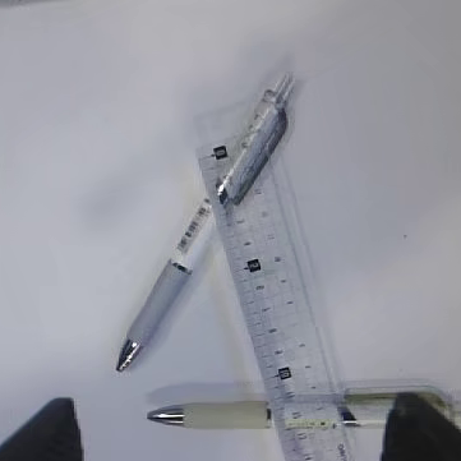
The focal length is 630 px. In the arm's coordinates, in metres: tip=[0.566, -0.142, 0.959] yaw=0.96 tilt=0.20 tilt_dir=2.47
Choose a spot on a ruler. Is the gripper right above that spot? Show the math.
Ruler: at (254, 226)
Spot straight below the gripper: (217, 257)
Offset right in the image ≈ 0.016 m
Offset up in the image ≈ 0.016 m
Image right, in the arm's axes = (cos(yaw), sin(yaw)) = (cos(0.96), sin(0.96)) = (0.574, 0.819)
Image up, in the arm's axes = (-sin(yaw), cos(yaw)) = (-0.819, 0.574)
Move = offset right × image right + offset up × image up = 0.016 × (0.574, 0.819) + 0.016 × (-0.819, 0.574) = (-0.004, 0.022) m
New position = tip + move = (0.566, -0.142) + (-0.004, 0.022) = (0.562, -0.120) m
Length of the move = √((-0.004)² + 0.022²) = 0.022 m
Lined up (within 0.02 m)? 0.022 ≥ 0.02, so no
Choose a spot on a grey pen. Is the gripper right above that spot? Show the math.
Grey pen: at (263, 133)
Spot straight below the gripper: (217, 257)
Offset right in the image ≈ 0.020 m
Offset up in the image ≈ 0.055 m
Image right, in the arm's axes = (cos(yaw), sin(yaw)) = (cos(0.96), sin(0.96)) = (0.574, 0.819)
Image up, in the arm's axes = (-sin(yaw), cos(yaw)) = (-0.819, 0.574)
Move = offset right × image right + offset up × image up = 0.020 × (0.574, 0.819) + 0.055 × (-0.819, 0.574) = (-0.034, 0.048) m
New position = tip + move = (0.566, -0.142) + (-0.034, 0.048) = (0.532, -0.094) m
Length of the move = √((-0.034)² + 0.048²) = 0.059 m
Lined up (within 0.02 m)? 0.059 ≥ 0.02, so no
